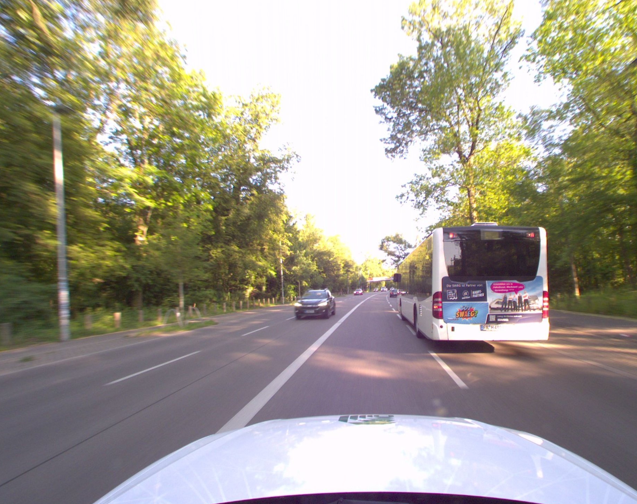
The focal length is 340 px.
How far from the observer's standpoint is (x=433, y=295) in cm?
703

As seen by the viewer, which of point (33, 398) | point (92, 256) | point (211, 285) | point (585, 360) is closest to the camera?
point (33, 398)

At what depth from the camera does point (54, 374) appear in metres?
7.61

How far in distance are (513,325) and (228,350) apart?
7194mm

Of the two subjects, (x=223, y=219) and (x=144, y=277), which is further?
(x=223, y=219)

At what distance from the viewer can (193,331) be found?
49.6 ft

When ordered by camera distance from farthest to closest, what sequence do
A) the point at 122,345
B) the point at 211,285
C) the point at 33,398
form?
the point at 211,285
the point at 122,345
the point at 33,398

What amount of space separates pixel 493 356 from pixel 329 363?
376 cm

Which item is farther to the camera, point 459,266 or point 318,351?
point 318,351

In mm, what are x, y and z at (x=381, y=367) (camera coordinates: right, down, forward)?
(1278, 2258, 6447)

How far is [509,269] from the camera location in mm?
6145

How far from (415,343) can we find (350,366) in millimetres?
3292

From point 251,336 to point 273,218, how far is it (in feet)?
75.7

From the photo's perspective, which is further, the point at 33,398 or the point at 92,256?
the point at 92,256

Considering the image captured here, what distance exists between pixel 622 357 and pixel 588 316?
776 cm

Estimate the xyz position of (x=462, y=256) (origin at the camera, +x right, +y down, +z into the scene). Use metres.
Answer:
(2.84, 0.08, 6.31)

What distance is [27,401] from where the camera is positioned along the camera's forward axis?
5678 millimetres

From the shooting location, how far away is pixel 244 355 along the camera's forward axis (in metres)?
8.43

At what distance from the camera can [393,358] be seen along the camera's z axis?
7174mm

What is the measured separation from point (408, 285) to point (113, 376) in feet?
30.2

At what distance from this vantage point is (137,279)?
23.0 meters

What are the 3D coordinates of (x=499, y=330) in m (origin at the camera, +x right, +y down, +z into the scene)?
(3.53, 1.49, 6.04)

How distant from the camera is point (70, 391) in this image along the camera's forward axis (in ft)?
19.8
